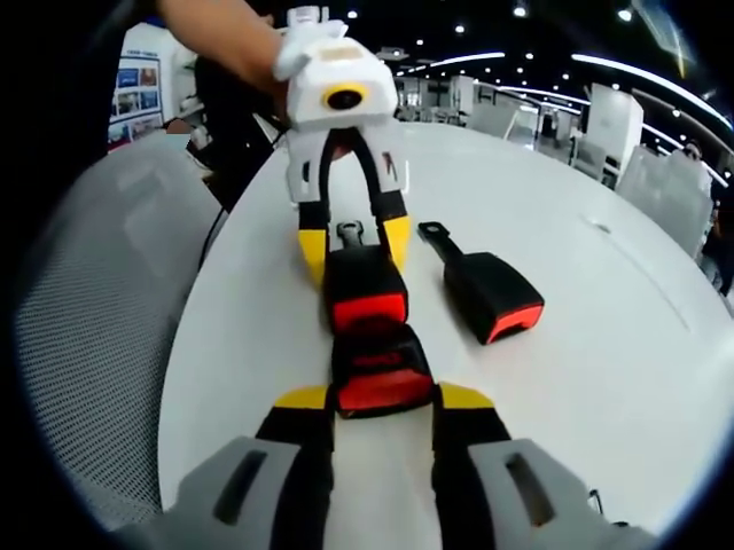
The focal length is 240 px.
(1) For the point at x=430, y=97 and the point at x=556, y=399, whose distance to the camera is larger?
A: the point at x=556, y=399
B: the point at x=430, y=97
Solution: B
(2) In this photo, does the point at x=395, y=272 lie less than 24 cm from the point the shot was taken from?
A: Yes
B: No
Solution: A
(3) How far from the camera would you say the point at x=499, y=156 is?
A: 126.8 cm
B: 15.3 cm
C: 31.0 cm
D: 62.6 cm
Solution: D
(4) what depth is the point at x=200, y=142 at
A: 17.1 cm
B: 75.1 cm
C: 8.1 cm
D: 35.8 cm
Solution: B
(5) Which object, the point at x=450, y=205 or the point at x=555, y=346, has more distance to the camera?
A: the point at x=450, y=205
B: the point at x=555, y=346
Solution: A
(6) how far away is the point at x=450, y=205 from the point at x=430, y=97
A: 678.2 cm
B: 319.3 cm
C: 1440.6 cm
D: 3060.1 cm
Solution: A
